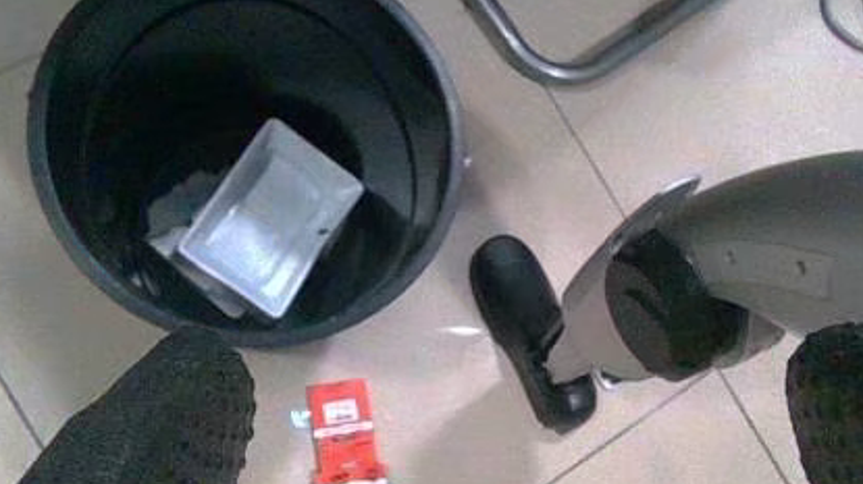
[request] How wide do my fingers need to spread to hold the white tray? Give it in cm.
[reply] About 9.5 cm.
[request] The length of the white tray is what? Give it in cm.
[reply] About 13.7 cm.
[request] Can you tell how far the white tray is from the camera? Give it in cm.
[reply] About 68.5 cm.
